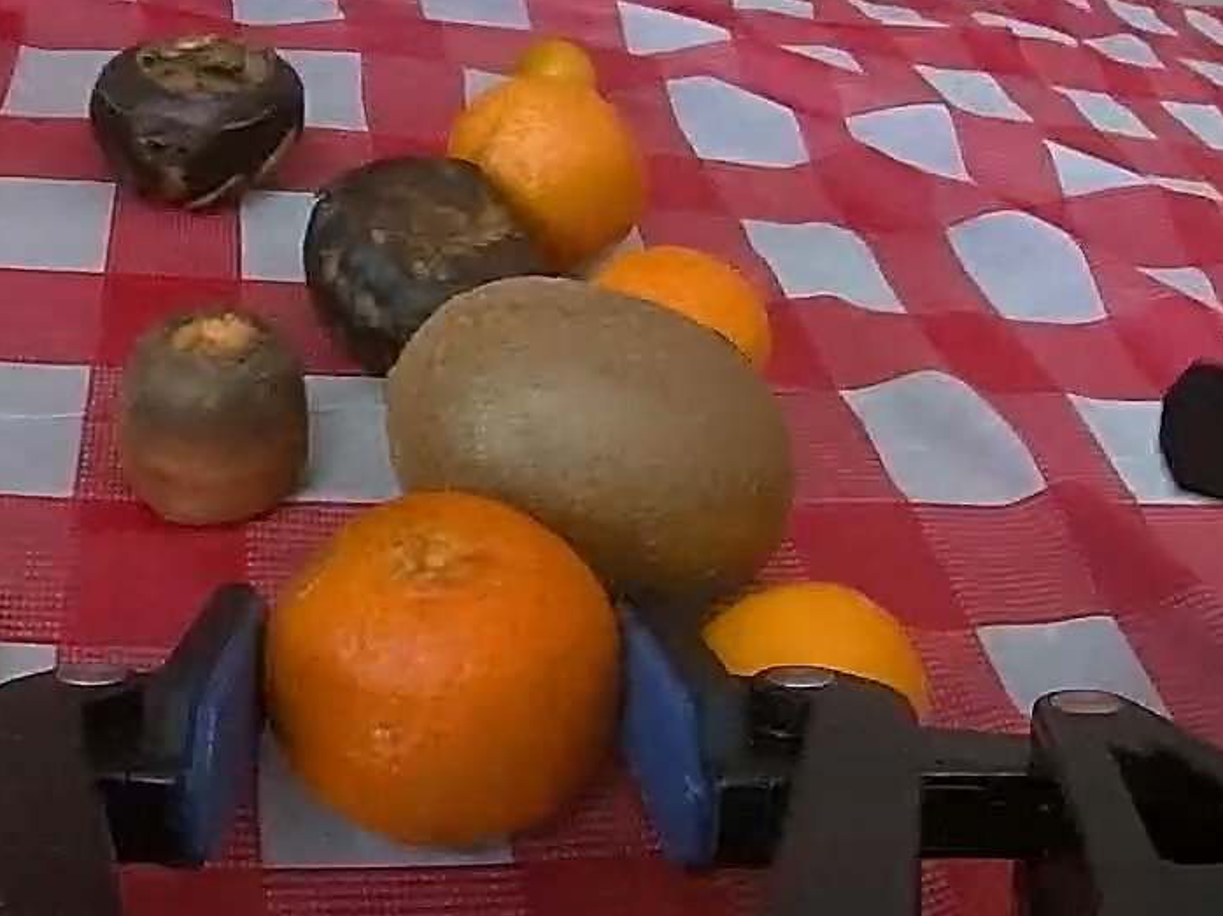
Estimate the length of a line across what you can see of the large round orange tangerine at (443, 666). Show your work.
True size ≈ 4.1 cm
Edge pixels: (435, 845), (451, 490)
Size in the image = √((451 - 435)² + (845 - 490)²) = 355 px
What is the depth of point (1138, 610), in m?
0.199
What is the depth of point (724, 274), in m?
0.215
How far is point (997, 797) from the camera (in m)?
0.091
